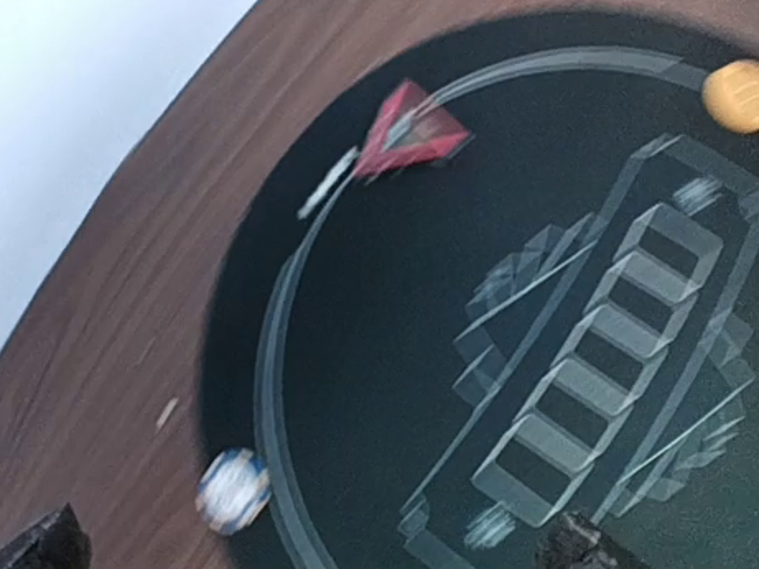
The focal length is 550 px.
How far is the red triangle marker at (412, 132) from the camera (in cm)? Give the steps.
Real size ≈ 6.0 cm
Opposite edges: (374, 175), (436, 107)
Size in the image = √((436 - 374)² + (175 - 107)²) = 92 px
Depth = focal length × real size / size in the image = 550 × 6.0 / 92 = 35.9 cm
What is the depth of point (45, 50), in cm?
34.2
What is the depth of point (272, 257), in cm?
35.4
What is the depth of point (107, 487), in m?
0.347
